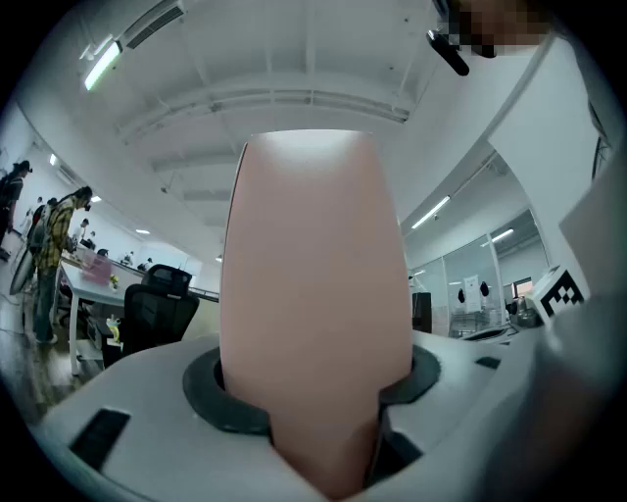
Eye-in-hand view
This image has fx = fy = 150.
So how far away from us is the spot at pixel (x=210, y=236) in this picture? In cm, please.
467 cm.

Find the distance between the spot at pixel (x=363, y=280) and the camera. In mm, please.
62 mm.

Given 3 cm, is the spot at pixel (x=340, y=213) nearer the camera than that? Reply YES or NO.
NO.

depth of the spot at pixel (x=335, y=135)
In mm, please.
84 mm.

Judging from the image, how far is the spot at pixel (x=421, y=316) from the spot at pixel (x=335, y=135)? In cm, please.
169 cm.

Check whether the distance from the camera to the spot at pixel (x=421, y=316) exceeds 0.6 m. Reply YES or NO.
YES.

